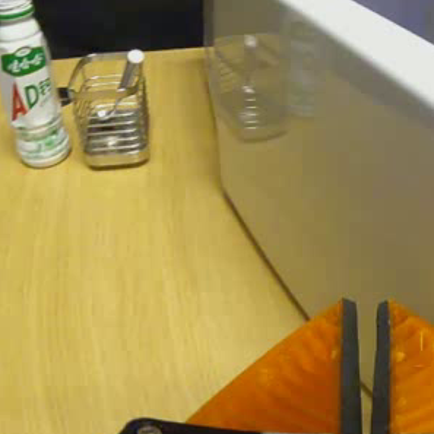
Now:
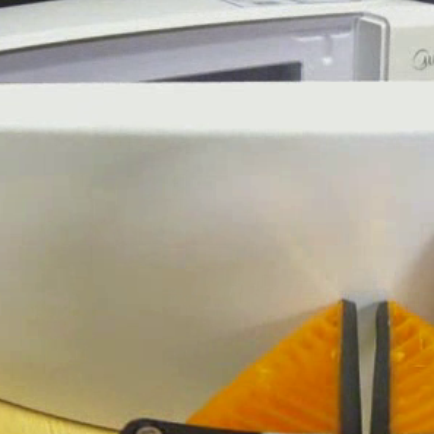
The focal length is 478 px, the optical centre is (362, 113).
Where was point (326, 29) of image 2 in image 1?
out of view
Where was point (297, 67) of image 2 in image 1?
out of view
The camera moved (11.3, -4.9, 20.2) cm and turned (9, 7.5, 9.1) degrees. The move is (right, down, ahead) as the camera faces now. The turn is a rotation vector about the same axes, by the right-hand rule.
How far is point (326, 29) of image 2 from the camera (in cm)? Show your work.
Match in image 1: out of view, so can't triangulate
Depth ≈ 27.3 cm
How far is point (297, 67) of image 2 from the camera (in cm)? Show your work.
Match in image 1: out of view, so can't triangulate
Depth ≈ 27.5 cm
